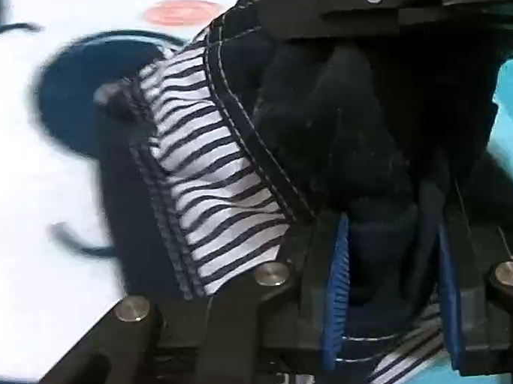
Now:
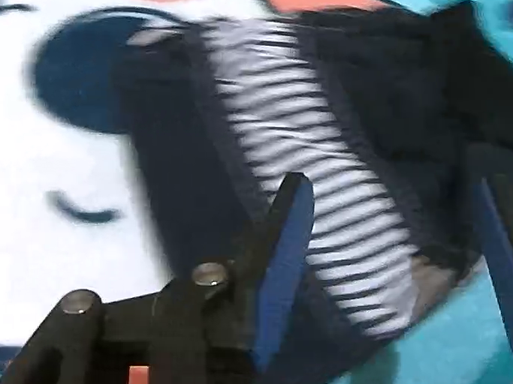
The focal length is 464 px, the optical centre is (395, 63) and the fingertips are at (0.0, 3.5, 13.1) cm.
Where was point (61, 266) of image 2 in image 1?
[64, 302]
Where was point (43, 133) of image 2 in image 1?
[45, 160]
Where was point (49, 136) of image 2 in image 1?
[51, 163]
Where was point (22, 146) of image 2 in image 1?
[24, 173]
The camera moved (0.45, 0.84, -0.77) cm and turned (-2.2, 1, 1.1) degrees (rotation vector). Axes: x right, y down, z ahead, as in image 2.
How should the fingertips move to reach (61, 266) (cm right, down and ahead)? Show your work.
Same point in image 1: (64, 302)
Lens distortion: too large to triangulate
Estimated depth: about 13.5 cm
Right of the camera: about -13.2 cm
Down from the camera: about 8.1 cm
Offset = (right, down, depth) - fingertips = (-13.2, 8.1, 13.5) - (0.0, 3.5, 13.1) = (-13.2, 4.6, 0.4) cm
Between the fingers? no
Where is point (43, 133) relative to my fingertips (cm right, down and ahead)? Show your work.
Same point in image 1: (45, 160)
Lens distortion: too large to triangulate
Estimated depth: about 16.8 cm
Right of the camera: about -16.4 cm
Down from the camera: about 3.2 cm
Offset = (right, down, depth) - fingertips = (-16.4, 3.2, 16.8) - (0.0, 3.5, 13.1) = (-16.4, -0.3, 3.7) cm
Between the fingers? no
